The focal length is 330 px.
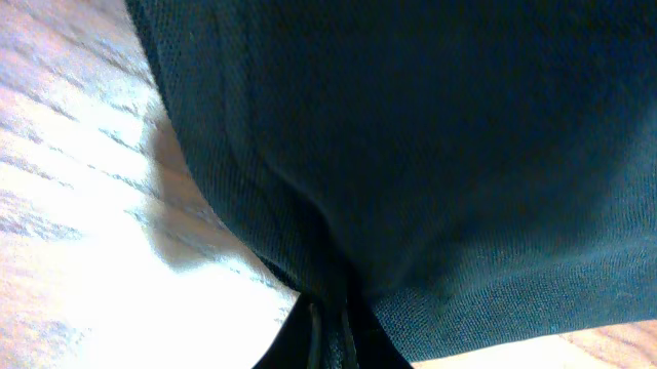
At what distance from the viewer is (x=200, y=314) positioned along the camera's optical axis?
3.59 inches

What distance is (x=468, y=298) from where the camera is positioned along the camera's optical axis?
101 millimetres

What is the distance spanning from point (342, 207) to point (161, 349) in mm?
67

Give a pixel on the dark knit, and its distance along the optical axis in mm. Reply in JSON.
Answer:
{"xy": [431, 134], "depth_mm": 77}

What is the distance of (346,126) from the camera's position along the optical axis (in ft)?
0.241

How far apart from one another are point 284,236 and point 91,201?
0.142 ft

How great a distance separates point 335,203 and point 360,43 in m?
0.036

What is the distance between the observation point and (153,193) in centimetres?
7.5

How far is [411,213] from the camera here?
0.084 metres

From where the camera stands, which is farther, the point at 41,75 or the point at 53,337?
the point at 53,337

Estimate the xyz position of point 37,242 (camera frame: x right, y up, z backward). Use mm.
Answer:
(-67, -13, -75)

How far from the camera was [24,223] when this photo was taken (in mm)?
72

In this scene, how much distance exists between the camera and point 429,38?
0.228ft

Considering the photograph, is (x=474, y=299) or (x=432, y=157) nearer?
(x=432, y=157)

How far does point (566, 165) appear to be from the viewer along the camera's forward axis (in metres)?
0.085

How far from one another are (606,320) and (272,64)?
143 millimetres

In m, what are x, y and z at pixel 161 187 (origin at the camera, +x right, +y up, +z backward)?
(-0.038, 0.000, -0.075)
